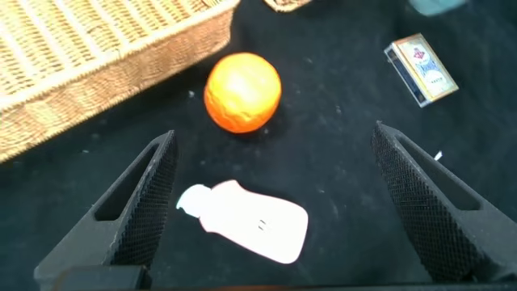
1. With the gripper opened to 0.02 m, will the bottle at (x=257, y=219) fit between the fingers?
No.
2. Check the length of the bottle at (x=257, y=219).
I make the bottle at (x=257, y=219) about 0.115 m.
